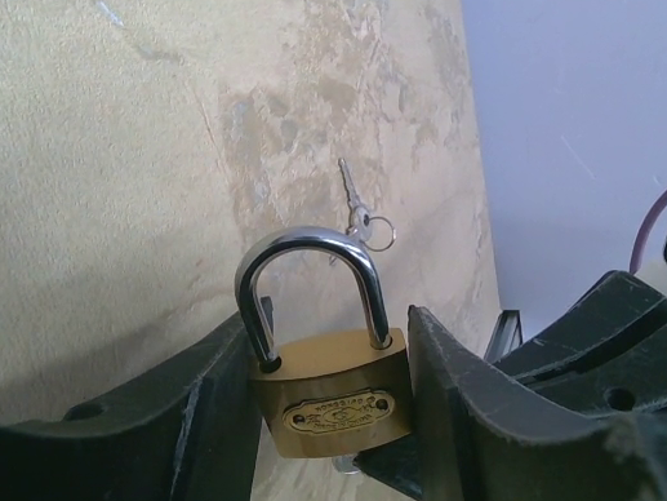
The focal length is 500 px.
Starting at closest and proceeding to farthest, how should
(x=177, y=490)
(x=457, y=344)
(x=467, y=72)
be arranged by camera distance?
(x=177, y=490)
(x=457, y=344)
(x=467, y=72)

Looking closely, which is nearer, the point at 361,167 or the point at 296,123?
the point at 296,123

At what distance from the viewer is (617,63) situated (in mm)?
480

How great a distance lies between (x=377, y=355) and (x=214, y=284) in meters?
0.082

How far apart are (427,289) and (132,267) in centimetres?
25.3

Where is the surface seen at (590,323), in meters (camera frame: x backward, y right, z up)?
(-0.170, 0.090, -0.026)

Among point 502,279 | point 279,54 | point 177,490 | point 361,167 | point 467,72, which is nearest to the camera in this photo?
point 177,490

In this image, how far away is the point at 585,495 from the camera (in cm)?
4.0

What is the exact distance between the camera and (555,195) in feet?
1.827

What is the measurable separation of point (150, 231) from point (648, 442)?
14.6 centimetres

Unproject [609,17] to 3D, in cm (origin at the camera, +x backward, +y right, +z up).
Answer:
(-46.7, 27.2, 23.0)

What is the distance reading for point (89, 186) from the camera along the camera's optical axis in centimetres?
13.8

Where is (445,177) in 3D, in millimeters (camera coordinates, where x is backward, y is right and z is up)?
(-414, 94, 61)

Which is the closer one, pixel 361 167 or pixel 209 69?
pixel 209 69

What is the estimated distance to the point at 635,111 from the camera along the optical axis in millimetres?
489

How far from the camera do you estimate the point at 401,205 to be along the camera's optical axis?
1.076 feet

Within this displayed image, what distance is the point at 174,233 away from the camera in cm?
16.3

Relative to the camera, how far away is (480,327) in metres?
0.500

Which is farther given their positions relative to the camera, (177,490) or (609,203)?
(609,203)

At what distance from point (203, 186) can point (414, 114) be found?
0.728ft

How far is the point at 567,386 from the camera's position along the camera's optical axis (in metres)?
0.153

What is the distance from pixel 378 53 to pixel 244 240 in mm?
173

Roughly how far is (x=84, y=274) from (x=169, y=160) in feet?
0.148
